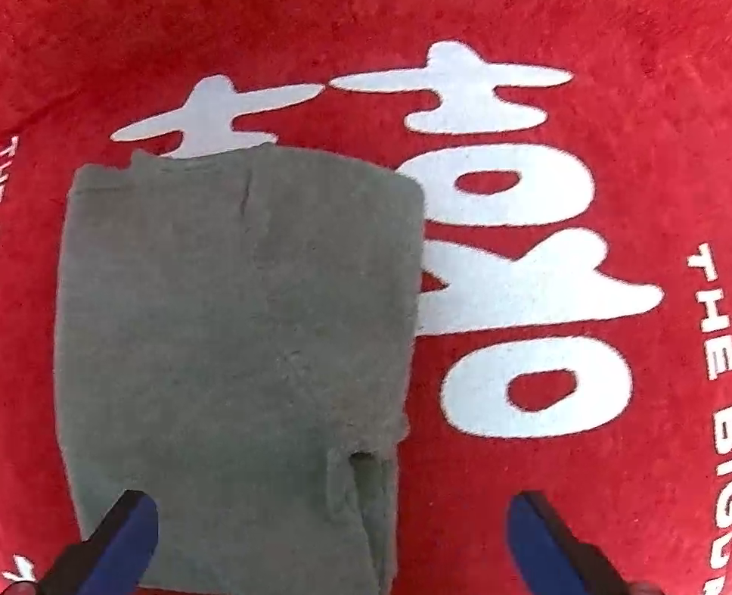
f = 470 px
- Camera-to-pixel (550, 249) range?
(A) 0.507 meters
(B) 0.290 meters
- (B)
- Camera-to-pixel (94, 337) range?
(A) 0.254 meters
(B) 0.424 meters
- (A)
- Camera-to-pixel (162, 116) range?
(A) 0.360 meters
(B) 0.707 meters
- (A)
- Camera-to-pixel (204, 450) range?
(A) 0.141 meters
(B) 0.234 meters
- (B)
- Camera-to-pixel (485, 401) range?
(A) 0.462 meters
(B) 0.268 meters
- (B)
